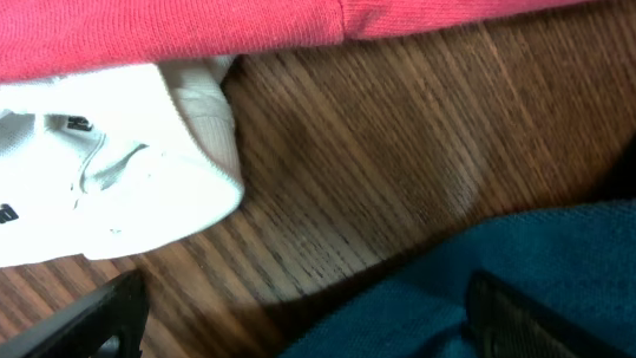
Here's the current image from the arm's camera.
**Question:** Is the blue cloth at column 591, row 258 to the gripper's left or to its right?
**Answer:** right

